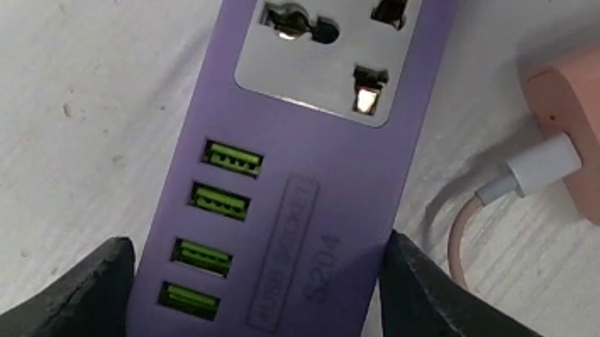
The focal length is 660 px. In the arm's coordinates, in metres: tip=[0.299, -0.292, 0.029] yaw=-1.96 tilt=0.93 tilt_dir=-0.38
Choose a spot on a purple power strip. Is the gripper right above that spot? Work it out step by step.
Purple power strip: at (312, 151)
Going straight down, the gripper lands at: (260, 246)
Offset right in the image: about 0.011 m
Offset up in the image: about 0.021 m
Image right, in the arm's axes = (cos(yaw), sin(yaw)) = (cos(-1.96), sin(-1.96)) = (-0.379, -0.925)
Image up, in the arm's axes = (-sin(yaw), cos(yaw)) = (0.925, -0.379)
Move = offset right * image right + offset up * image up = 0.011 * (-0.379, -0.925) + 0.021 * (0.925, -0.379) = (0.015, -0.018) m
Goal = tip + move = (0.299, -0.292) + (0.015, -0.018) = (0.314, -0.310) m
Distance to move = sqrt(0.015^2 + (-0.018)^2) = 0.023 m
Lined up (within 0.02 m)? 0.023 >= 0.02, so no
